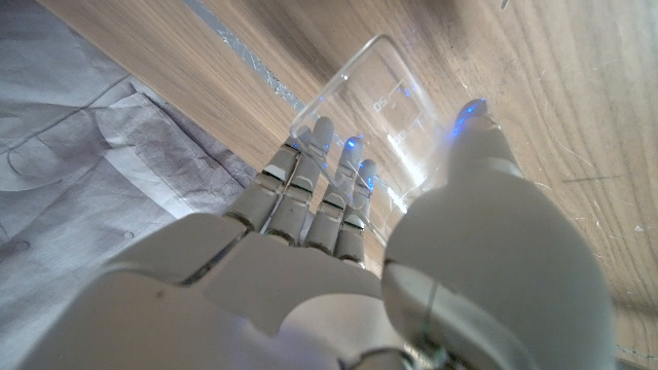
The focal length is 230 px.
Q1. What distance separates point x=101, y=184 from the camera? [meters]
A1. 0.326 m from the camera.

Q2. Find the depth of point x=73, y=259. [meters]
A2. It's roughly 0.303 m from the lens.

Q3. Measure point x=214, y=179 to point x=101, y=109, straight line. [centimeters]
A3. Straight line: 17.5 cm.

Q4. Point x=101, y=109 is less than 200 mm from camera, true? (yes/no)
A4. no

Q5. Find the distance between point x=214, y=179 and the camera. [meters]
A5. The camera is 0.425 m from point x=214, y=179.

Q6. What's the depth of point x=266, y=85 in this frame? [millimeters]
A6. Around 252 mm.

